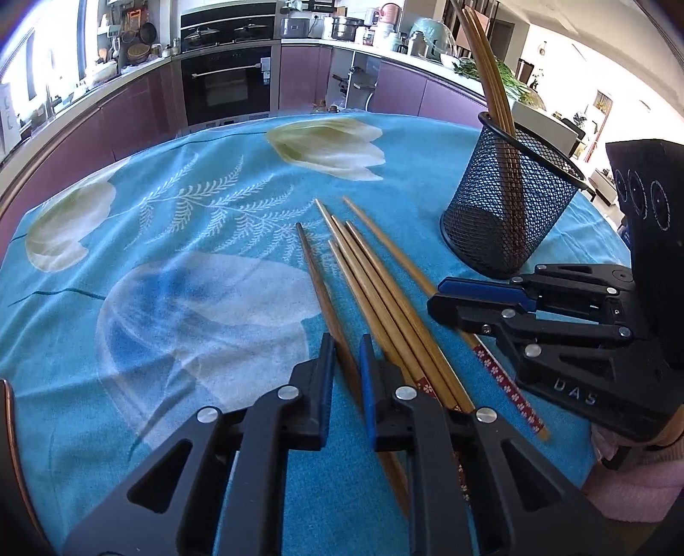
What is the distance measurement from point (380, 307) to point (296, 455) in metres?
0.09

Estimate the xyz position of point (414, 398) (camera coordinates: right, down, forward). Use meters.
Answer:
(0.022, 0.039, 0.075)

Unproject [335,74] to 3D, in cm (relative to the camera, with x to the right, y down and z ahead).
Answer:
(-6.8, -154.0, 157.8)

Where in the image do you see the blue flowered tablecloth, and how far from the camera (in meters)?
(180, 257), 0.148 meters

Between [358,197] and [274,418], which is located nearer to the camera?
[274,418]

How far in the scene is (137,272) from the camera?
0.443 feet

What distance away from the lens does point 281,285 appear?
148 mm

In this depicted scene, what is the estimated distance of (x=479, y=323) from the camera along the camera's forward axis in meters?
0.12

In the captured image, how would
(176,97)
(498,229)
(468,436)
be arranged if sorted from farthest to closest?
(176,97) → (498,229) → (468,436)

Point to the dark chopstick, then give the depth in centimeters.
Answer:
(319, 291), 14.9 centimeters

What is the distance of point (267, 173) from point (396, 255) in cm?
13.3

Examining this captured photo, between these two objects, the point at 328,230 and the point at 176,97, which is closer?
the point at 328,230

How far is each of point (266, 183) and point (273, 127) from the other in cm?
9.6

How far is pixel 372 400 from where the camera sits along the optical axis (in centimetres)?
7.8

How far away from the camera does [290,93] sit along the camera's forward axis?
187.7 centimetres

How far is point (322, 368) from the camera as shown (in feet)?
0.31

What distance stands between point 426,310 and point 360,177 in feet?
0.45

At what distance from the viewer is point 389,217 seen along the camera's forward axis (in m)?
0.20

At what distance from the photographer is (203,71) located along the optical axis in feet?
4.54
